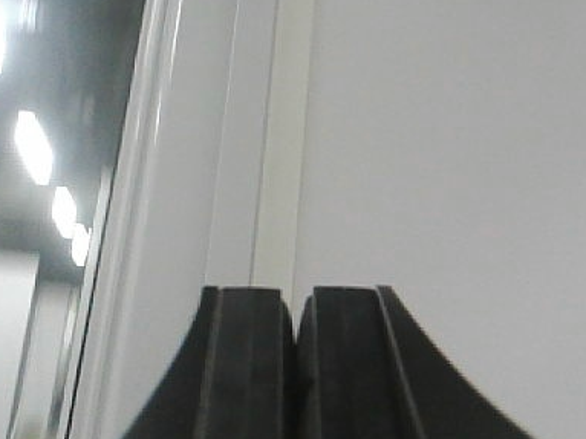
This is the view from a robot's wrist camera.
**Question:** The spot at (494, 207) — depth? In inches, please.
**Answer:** 20.9

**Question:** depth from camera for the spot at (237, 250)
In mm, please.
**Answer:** 451

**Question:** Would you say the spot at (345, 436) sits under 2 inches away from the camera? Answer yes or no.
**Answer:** No

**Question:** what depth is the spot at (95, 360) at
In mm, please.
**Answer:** 428

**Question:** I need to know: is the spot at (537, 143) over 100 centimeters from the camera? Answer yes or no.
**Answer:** No

